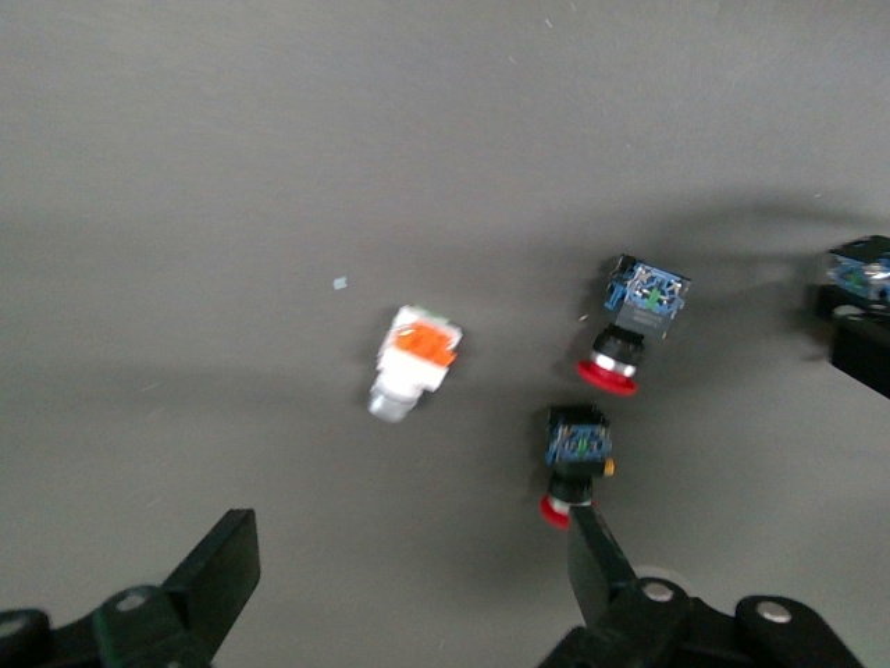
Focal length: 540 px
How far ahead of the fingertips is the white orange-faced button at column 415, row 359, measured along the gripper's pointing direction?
Around 14.6 cm.
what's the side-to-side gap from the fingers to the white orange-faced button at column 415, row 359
0.9 cm left.
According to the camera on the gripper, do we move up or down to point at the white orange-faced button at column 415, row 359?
Up.
